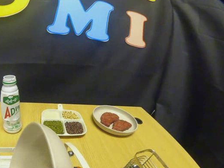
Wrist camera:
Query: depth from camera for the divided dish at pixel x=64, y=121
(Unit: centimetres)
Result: 44.2
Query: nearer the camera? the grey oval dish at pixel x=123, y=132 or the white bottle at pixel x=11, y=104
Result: white bottle
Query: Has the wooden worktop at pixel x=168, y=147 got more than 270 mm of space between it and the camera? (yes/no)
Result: yes
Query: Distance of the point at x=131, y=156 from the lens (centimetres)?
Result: 38.4
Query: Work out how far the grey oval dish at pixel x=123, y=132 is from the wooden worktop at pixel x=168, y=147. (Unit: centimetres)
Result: 20.7
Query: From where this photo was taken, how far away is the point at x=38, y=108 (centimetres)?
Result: 49.1
